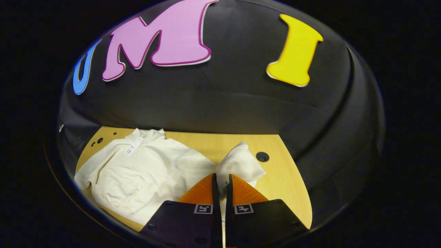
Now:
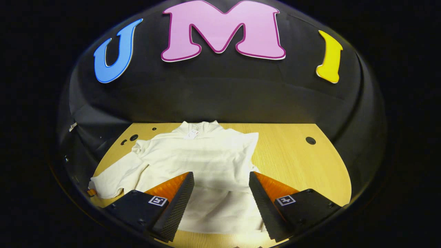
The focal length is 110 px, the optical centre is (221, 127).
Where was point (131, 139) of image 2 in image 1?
[98, 141]
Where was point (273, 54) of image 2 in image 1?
[193, 57]
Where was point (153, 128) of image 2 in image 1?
[114, 133]
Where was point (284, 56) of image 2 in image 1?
[208, 57]
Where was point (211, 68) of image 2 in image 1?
[137, 83]
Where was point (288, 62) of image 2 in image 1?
[216, 64]
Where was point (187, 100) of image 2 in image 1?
[130, 111]
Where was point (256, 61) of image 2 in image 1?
[173, 69]
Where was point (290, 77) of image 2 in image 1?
[223, 82]
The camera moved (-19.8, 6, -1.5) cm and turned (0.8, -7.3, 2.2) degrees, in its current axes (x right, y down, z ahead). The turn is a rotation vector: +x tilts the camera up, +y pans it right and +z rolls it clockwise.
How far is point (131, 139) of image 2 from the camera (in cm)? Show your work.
Same point in image 1: (98, 141)
Lens distortion: too large to triangulate
Estimated depth ≈ 44.1 cm
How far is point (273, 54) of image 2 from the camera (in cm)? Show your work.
Same point in image 1: (193, 57)
Lens distortion: too large to triangulate
Estimated depth ≈ 22.8 cm
